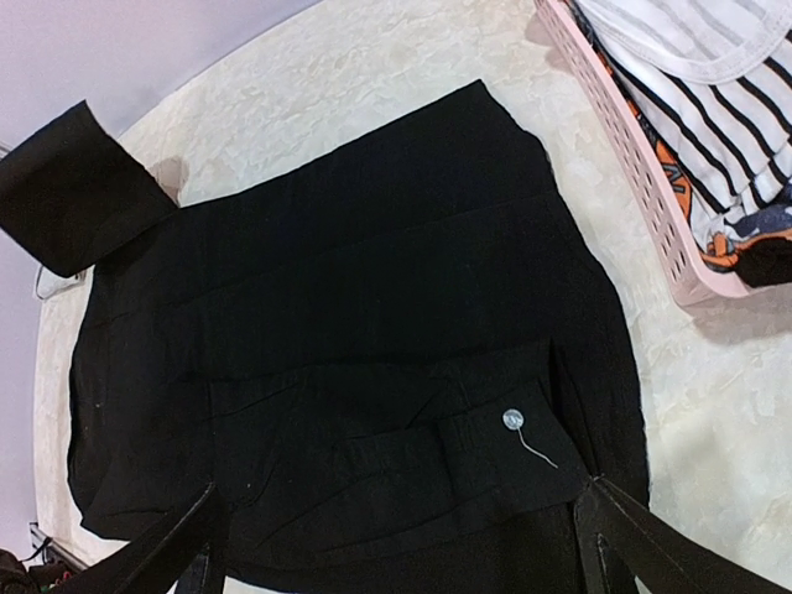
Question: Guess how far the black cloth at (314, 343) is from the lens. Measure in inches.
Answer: 11.9 inches

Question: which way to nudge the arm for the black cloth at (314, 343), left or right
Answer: left

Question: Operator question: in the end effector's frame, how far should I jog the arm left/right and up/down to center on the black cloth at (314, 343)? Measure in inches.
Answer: left: 2.4 inches, then down: 2.8 inches

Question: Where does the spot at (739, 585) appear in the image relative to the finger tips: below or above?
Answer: below

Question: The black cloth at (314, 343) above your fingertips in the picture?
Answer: yes

